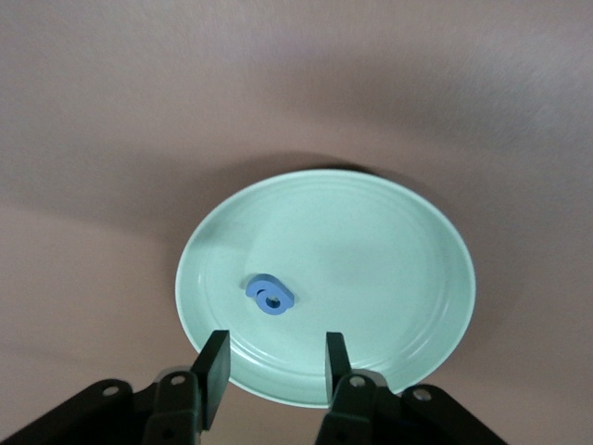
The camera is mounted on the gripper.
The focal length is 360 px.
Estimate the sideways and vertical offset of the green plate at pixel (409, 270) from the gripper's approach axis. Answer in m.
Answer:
0.087 m right, 0.024 m up
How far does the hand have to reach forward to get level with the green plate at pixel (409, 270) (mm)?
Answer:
90 mm
